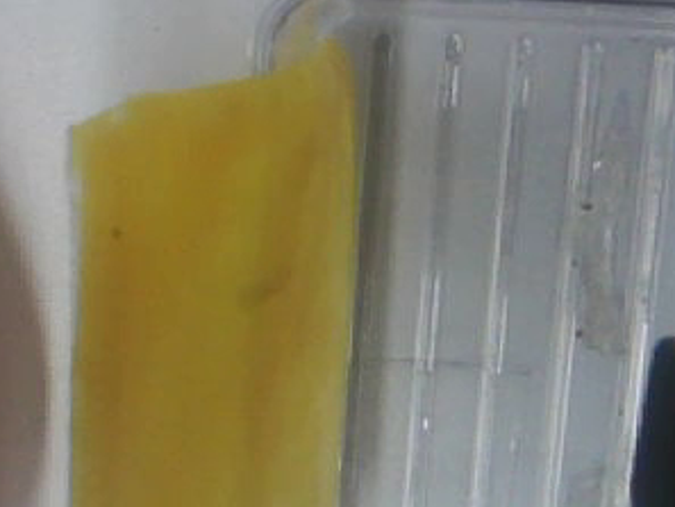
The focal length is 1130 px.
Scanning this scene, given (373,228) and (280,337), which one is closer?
(280,337)

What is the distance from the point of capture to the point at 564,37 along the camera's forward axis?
0.186 m

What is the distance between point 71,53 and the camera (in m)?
0.189

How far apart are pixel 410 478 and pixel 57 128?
0.086m

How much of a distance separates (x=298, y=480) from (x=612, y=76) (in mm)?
82

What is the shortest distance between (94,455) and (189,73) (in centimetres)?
8.3

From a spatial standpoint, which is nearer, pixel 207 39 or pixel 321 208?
pixel 321 208

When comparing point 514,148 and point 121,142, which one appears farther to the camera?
point 514,148

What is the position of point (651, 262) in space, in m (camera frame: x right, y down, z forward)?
(0.051, 0.001, 0.194)

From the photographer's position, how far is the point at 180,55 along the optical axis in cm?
18.9

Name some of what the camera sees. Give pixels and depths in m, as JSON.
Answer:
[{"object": "cheese", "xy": [210, 387], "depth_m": 0.133}]

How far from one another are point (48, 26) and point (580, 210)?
0.094m

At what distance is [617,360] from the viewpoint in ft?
0.650

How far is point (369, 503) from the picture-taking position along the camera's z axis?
20.5 centimetres

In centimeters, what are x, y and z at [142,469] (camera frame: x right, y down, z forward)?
(-2.2, 2.4, 12.7)

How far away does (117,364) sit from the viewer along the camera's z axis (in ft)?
0.404

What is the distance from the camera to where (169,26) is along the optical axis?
7.38 inches

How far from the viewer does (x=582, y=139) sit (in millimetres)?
190
